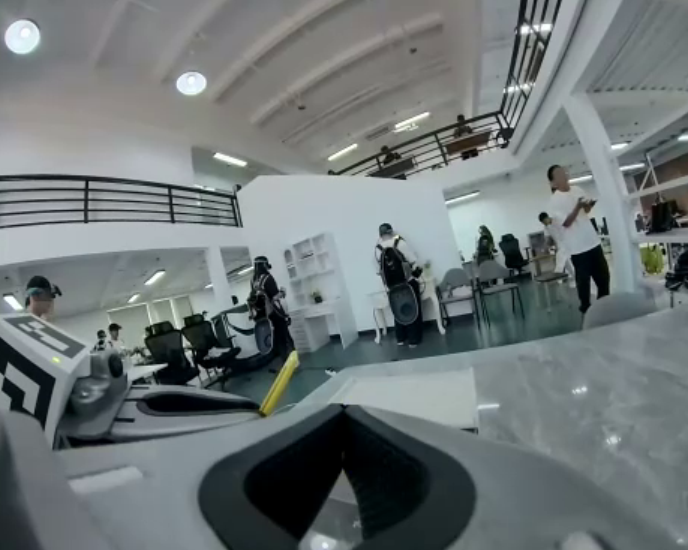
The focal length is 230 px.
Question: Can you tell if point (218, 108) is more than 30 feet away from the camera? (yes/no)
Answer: No

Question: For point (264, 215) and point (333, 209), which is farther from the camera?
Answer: I'd go with point (264, 215).

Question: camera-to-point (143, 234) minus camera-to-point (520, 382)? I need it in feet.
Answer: About 9.2 feet further away.

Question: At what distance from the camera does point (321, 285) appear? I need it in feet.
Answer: About 12.7 feet.

